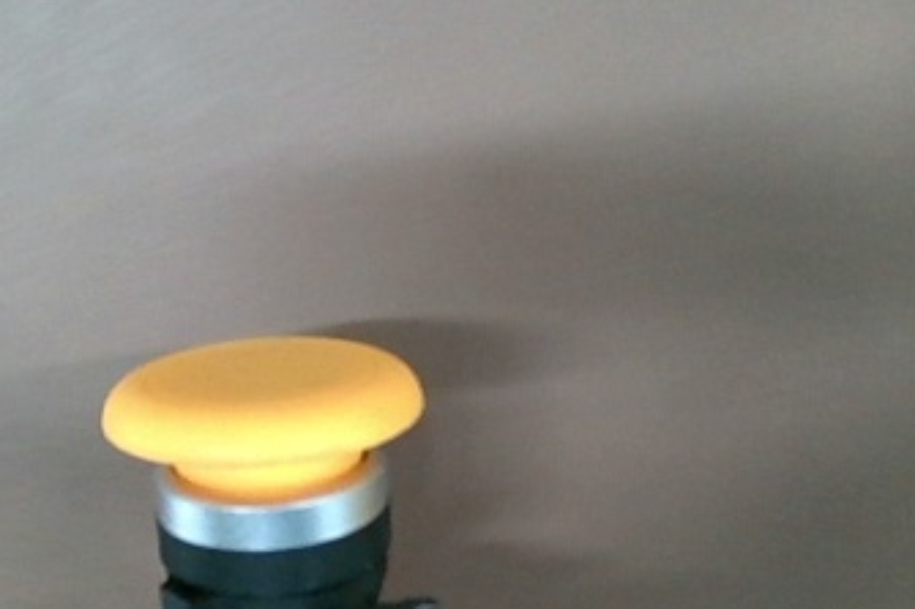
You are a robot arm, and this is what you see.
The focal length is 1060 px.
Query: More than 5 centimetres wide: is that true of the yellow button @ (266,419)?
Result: Nope
